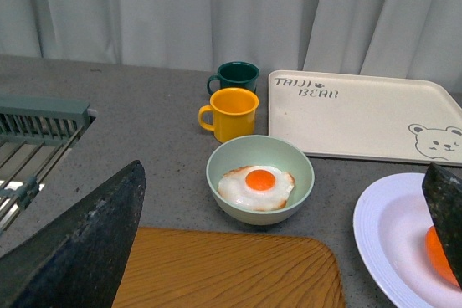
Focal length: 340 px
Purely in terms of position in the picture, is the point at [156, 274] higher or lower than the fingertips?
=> lower
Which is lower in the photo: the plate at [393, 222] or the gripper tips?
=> the plate at [393, 222]
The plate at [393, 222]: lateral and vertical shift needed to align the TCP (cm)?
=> 17.1 to the right, then 26.2 down
